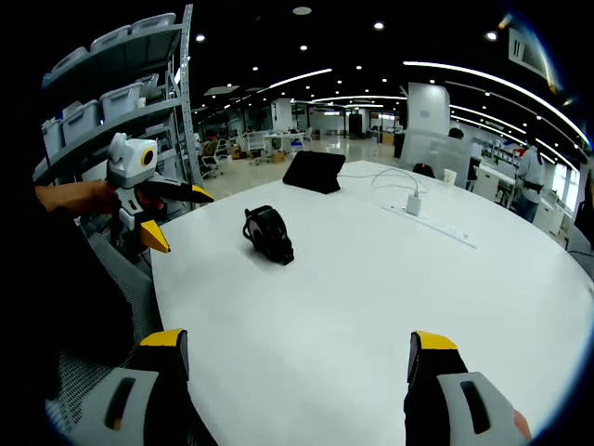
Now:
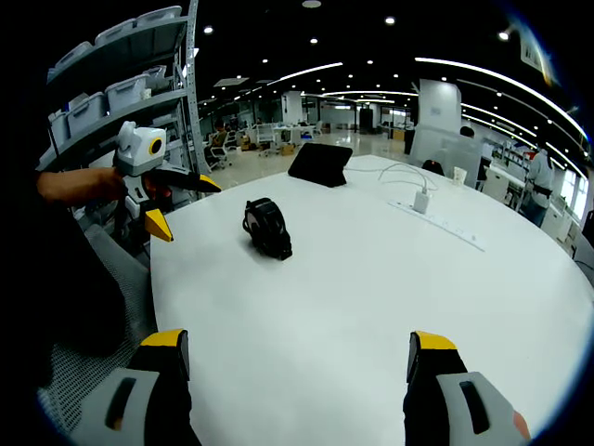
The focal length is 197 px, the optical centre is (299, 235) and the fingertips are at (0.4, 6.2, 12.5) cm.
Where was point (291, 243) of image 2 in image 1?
[292, 248]
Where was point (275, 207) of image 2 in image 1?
[276, 214]
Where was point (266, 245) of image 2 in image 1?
[269, 251]
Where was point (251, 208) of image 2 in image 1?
[253, 216]
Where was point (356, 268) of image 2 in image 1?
[356, 269]
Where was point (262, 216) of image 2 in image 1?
[264, 223]
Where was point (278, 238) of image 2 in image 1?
[280, 244]
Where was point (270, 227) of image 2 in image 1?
[272, 233]
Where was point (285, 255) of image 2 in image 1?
[287, 259]
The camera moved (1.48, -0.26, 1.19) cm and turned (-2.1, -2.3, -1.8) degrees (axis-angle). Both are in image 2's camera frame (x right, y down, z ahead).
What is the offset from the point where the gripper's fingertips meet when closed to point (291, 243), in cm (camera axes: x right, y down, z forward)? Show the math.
Match in image 1: (292, 248)
Lens distortion: small
With the camera's turn undone = (292, 248) rotated by (2.1, 2.3, 1.8) degrees = (300, 241)
Parallax in x = 300 - 291 = 9 px, too small to triangulate
Depth ≈ 33.8 cm
Right of the camera = (x - centre x) * depth / focal length = (291 - 299) * 33.8 / 197 = -1.4 cm
Down from the camera = (y - centre y) * depth / focal length = (243 - 235) * 33.8 / 197 = 1.4 cm
From the fingertips = (right, down, depth) - fingertips = (-1.4, 1.4, 33.8) - (0.4, 6.2, 12.5) = (-1.8, -4.8, 21.3) cm
Would closing now pinch that exact spot? no
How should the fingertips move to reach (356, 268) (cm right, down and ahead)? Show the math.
Match in image 1: (356, 269)
Lens distortion: small
With the camera's turn undone = (356, 269) rotated by (2.1, 2.3, 1.8) degrees = (363, 264)
Parallax in x = 363 - 356 = 7 px, too small to triangulate
Depth ≈ 29.9 cm
Right of the camera ≈ 9.0 cm
Down from the camera ≈ 5.2 cm
From the fingertips = (right, down, depth) - fingertips = (9.0, 5.2, 29.9) - (0.4, 6.2, 12.5) = (8.6, -1.0, 17.4) cm
Would closing now pinch that exact spot? no
